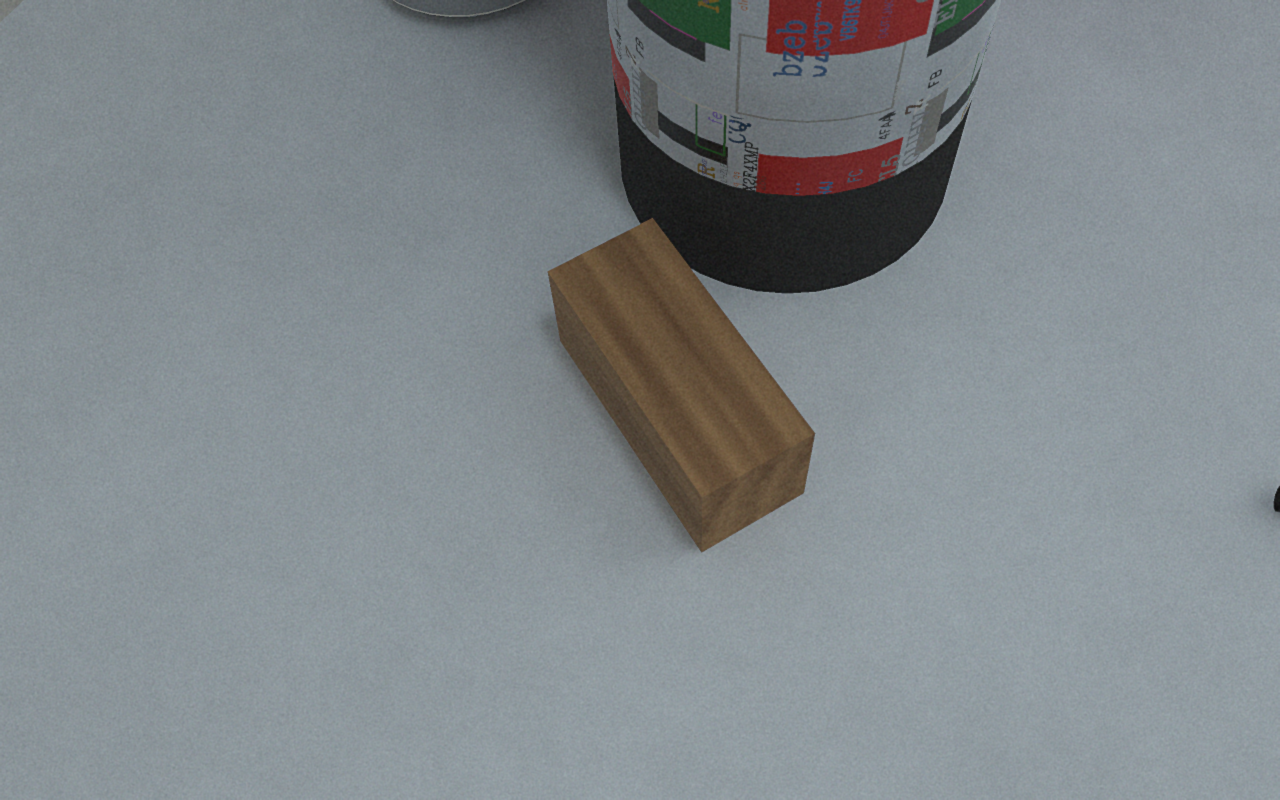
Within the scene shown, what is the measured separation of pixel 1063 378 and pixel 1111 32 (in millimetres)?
116

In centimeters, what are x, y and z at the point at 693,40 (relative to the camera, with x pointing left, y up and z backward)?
(-1.1, 7.2, -24.6)

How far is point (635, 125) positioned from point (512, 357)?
0.211ft

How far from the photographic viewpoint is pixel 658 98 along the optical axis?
0.27m

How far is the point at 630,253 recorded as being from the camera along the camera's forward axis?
283mm

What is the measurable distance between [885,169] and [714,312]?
0.05m

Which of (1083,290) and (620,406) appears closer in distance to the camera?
(620,406)

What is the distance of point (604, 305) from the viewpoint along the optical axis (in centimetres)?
27.6

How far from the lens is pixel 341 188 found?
1.097 feet

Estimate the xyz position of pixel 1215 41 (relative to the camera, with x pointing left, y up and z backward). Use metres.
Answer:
(-0.162, 0.101, -0.347)

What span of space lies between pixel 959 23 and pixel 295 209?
0.589 feet

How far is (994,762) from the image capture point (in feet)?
0.84

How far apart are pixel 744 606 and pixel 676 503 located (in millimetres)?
27

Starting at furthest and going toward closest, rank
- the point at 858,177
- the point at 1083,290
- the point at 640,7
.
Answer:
the point at 1083,290 → the point at 858,177 → the point at 640,7

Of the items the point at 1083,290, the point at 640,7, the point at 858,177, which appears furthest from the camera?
the point at 1083,290

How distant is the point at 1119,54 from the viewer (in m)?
0.35

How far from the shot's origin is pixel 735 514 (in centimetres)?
27.2

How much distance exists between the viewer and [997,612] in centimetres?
27.1

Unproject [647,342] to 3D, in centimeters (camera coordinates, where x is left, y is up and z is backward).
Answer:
(-0.2, 1.3, -27.1)

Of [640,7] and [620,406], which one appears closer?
[640,7]

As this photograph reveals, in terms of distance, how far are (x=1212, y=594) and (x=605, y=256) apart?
0.504 feet

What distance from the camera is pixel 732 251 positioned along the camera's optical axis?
0.30 meters
